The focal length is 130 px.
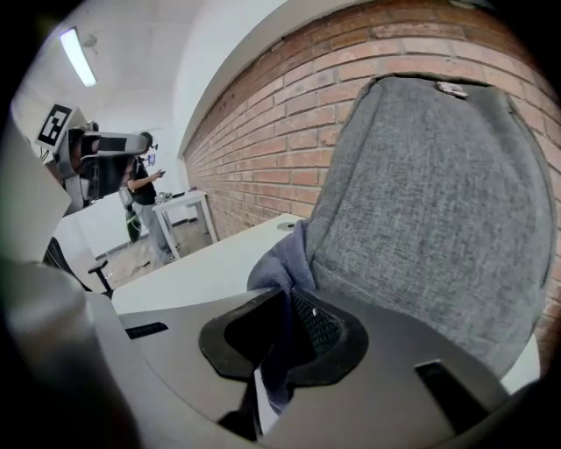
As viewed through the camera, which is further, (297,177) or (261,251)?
(297,177)

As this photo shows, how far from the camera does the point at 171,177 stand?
2.169 m

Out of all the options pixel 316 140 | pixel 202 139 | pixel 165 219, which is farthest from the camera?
pixel 165 219

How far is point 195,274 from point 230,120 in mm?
802

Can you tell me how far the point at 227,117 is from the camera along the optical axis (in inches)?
24.74

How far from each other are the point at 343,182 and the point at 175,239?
8.014ft

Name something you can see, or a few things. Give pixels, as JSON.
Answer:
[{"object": "cloth", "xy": [276, 264]}, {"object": "grey backpack", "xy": [429, 193]}]

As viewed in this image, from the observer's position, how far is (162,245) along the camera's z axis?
4.216 ft

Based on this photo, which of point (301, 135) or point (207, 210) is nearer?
point (301, 135)

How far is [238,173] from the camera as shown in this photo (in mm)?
708

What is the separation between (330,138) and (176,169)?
3.147 metres

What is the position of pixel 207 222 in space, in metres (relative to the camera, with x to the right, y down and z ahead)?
(-0.943, -0.011, 1.474)

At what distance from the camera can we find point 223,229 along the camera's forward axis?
1.302 meters

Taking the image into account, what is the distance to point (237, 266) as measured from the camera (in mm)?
270

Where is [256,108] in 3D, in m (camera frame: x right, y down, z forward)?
(-0.123, -0.488, 0.454)

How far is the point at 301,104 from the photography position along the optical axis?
0.326m

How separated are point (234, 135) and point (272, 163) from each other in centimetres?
36.0

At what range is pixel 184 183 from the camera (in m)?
2.365
